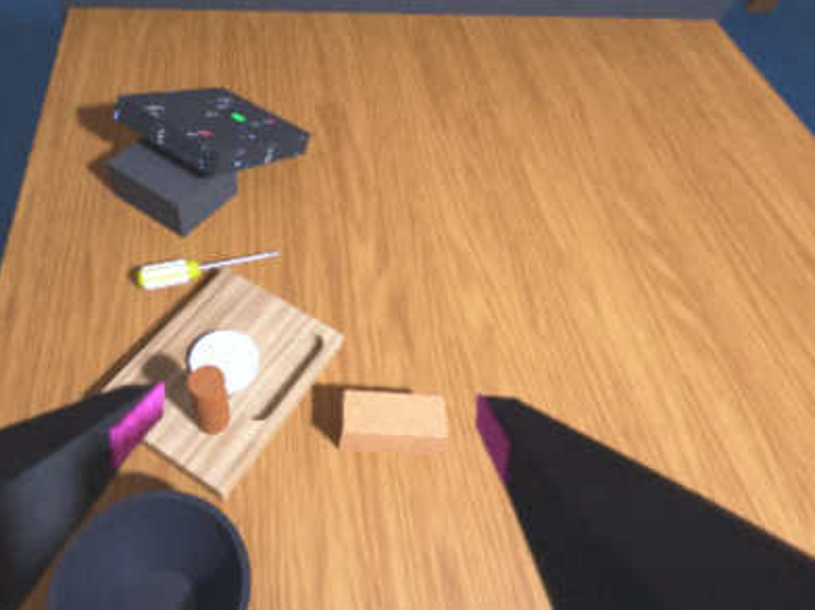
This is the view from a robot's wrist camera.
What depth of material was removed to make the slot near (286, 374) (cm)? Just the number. 1.1
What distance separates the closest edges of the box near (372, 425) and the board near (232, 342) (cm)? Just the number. 2.8
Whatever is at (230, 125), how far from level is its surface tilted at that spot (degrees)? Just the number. 26
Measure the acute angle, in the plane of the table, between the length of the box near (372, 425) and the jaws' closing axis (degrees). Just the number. 1
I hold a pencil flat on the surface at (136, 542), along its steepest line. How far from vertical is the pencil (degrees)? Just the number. 38
